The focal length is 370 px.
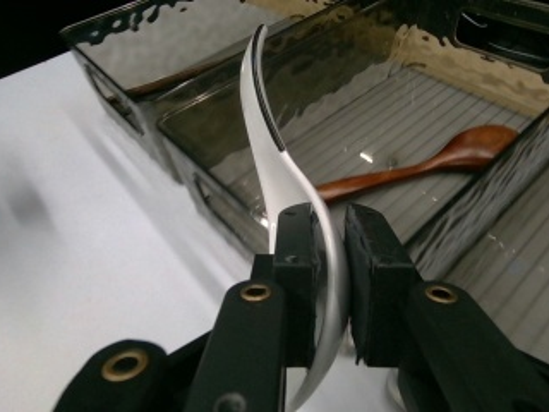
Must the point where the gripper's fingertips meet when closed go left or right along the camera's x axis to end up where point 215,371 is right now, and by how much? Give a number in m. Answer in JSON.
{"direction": "left", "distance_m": 0.021}

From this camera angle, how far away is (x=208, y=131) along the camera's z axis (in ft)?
0.82

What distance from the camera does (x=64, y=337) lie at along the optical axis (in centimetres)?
22.2

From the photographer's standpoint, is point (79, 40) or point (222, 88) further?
point (79, 40)

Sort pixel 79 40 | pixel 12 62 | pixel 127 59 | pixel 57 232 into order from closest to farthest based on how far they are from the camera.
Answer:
pixel 57 232 → pixel 79 40 → pixel 127 59 → pixel 12 62

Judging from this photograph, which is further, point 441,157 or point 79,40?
point 79,40

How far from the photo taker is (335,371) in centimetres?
18.7

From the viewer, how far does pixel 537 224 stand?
0.22 meters

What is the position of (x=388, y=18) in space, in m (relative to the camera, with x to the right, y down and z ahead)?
(0.097, -0.160, 0.311)

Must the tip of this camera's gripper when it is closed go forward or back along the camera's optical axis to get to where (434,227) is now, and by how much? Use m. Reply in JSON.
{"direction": "forward", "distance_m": 0.035}

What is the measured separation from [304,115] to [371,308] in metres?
0.25

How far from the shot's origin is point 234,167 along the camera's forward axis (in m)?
0.29

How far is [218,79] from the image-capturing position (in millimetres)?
241

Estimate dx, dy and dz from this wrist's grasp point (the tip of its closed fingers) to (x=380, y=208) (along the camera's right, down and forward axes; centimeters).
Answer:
(5.6, -0.5, 13.2)

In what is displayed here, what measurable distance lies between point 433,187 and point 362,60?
13.5cm

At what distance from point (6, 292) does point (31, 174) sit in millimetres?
118

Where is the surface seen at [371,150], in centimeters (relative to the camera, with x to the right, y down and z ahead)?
(7.4, -4.3, 28.2)

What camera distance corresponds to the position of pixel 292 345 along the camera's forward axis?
0.244 feet

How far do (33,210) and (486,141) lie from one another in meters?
0.34

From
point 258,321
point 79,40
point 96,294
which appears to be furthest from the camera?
point 79,40

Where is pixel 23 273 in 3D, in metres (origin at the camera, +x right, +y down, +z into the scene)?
(-0.170, 0.046, 0.258)

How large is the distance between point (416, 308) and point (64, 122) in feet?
1.30

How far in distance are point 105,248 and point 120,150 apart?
0.10m

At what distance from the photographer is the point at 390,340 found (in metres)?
0.07

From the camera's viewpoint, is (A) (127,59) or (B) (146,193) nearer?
(B) (146,193)

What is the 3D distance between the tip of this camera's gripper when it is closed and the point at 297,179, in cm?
1.7

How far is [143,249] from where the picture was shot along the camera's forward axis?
0.836 feet
